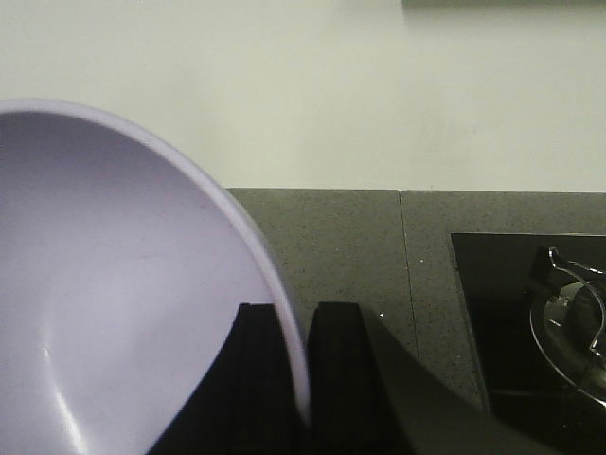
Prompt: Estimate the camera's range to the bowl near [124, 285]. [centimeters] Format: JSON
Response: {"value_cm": 16.1}

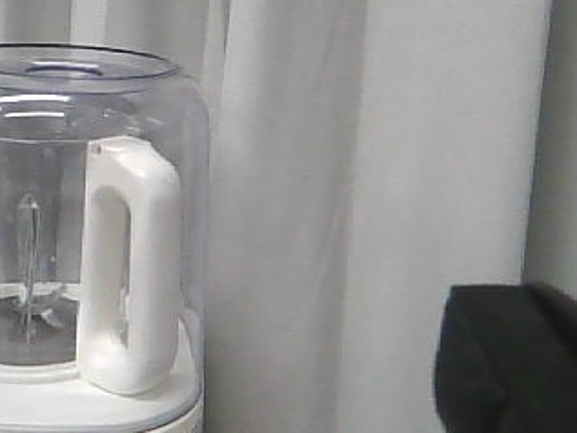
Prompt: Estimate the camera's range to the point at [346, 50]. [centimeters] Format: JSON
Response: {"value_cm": 69.1}

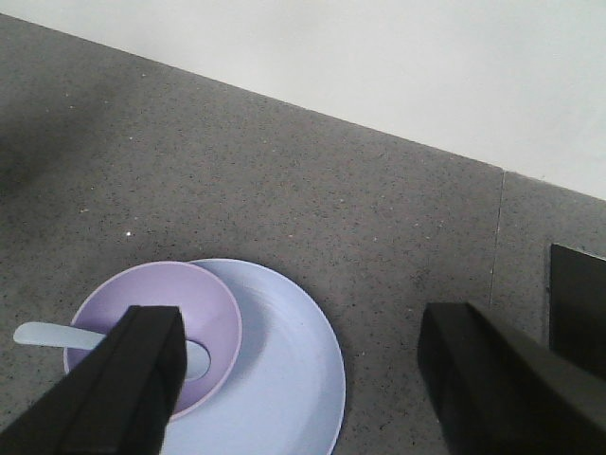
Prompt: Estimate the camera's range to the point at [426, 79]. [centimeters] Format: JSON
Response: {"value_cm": 56.1}

